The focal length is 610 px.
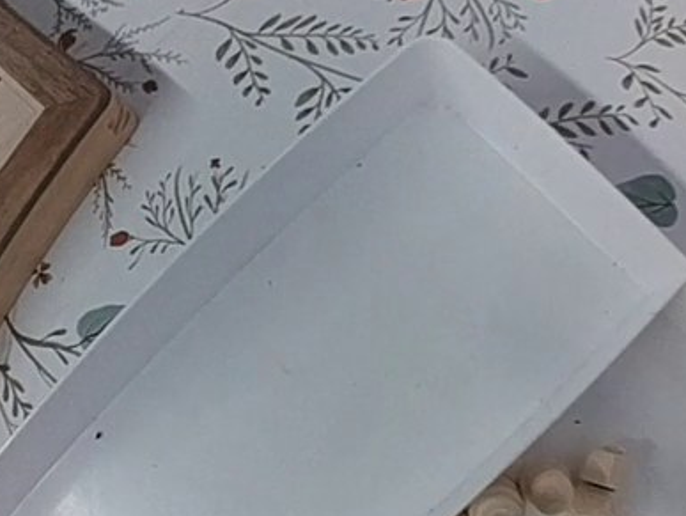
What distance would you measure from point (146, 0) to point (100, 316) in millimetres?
134

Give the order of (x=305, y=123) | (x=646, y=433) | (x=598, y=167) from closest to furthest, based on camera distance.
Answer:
(x=646, y=433) < (x=598, y=167) < (x=305, y=123)

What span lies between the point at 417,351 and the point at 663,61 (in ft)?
0.454

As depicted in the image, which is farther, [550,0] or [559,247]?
[550,0]

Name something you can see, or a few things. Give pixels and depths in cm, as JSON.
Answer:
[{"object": "white tray", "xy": [357, 350], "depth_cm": 18.6}]

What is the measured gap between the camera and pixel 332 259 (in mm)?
194

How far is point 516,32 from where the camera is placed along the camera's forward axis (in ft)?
0.667

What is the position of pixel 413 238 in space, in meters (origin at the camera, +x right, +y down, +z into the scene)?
(0.023, -0.006, 0.191)

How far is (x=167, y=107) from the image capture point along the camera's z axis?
221 mm

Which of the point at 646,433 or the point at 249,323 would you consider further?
the point at 249,323

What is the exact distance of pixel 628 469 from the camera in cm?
15.8

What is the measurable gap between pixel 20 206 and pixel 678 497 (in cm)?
24.1

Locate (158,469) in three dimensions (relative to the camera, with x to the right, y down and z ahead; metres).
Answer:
(-0.063, 0.069, 0.189)

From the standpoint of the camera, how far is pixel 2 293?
206 millimetres

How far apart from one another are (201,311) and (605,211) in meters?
0.131

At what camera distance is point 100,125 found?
0.666 feet

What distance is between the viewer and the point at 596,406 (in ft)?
0.555

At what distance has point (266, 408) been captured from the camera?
0.612ft
